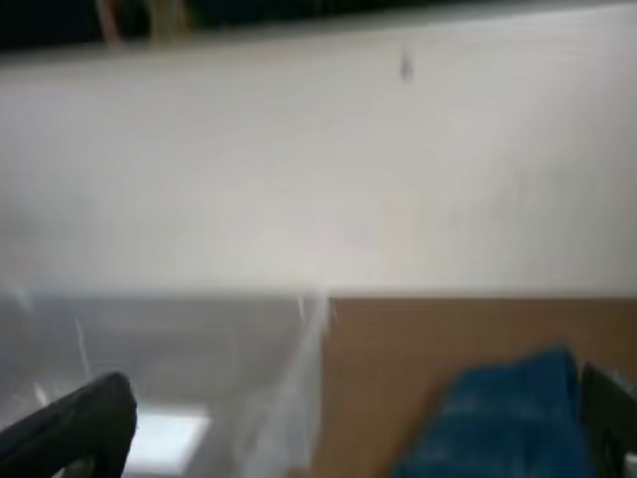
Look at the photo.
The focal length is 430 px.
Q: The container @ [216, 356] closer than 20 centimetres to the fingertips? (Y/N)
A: N
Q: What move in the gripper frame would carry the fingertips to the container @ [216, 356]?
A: 13.1 centimetres left / 23.4 centimetres down / 29.1 centimetres forward
